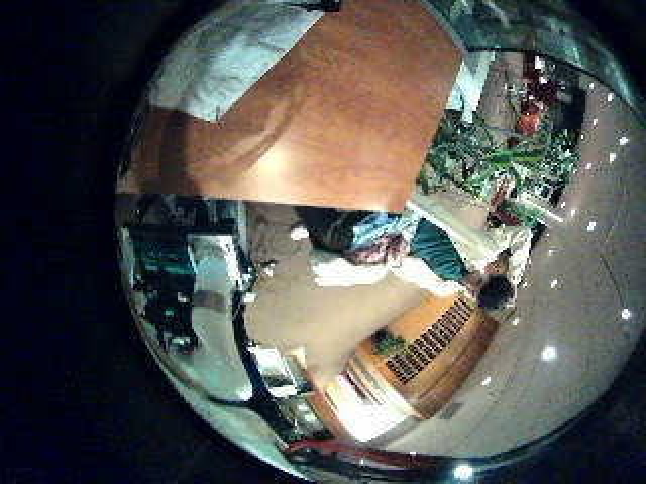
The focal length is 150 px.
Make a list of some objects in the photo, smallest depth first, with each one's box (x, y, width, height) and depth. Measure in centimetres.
white cloth: [311, 250, 151, 46]; 58.0 cm
small green plant: [373, 329, 33, 28]; 322.8 cm

